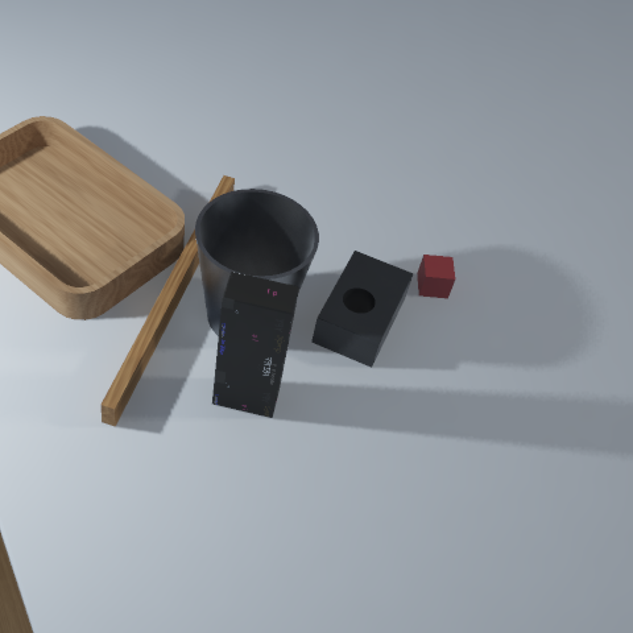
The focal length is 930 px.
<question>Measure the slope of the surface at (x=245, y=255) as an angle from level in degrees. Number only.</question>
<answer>82</answer>
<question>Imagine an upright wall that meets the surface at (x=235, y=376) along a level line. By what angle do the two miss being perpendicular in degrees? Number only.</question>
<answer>90</answer>
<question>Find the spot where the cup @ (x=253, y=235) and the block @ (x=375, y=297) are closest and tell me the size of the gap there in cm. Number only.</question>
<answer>1.9</answer>
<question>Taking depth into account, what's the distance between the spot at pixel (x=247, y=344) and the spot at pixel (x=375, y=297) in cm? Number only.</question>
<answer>13.6</answer>
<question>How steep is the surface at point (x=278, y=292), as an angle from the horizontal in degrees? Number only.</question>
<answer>0</answer>
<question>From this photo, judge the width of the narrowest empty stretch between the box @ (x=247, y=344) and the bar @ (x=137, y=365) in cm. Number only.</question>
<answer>5.1</answer>
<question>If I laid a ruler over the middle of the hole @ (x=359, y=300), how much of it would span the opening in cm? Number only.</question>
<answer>2.4</answer>
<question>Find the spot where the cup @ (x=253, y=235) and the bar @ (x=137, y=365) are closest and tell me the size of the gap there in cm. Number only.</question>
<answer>1.8</answer>
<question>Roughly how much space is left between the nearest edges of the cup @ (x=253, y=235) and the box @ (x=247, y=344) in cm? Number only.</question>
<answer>1.9</answer>
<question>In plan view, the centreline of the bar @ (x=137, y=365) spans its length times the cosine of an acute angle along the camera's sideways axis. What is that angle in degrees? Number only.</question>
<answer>74</answer>
